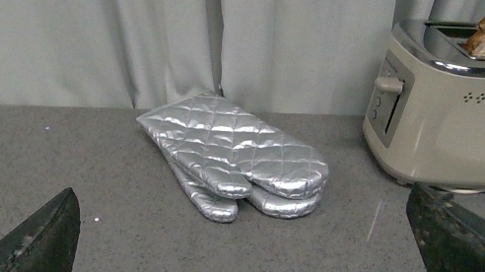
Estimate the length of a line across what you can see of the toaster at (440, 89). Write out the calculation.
Real span: about 23.0 cm
Endpoints: (440, 22), (440, 186)
Apparent span = 186 - 22 = 164 px
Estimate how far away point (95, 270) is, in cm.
41.1
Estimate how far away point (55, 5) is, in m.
0.593
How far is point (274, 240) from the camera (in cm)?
45.2
